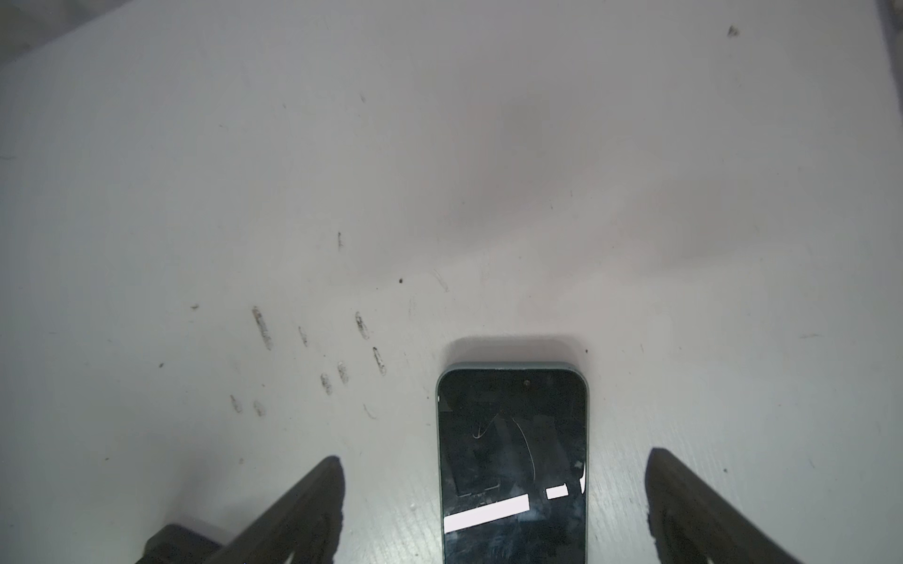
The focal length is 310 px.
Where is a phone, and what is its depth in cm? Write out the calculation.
Location: (512, 408)
Opposite edges: (439, 463), (586, 463)
Span in pixels = 586 - 439 = 147 px
Actual span ≈ 7.1 cm
Depth = focal length * actual span / span in pixels = 310 * 7.1 / 147 = 15.0 cm
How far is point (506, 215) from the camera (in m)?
0.148
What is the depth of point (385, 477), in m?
0.161
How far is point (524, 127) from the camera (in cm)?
14.5
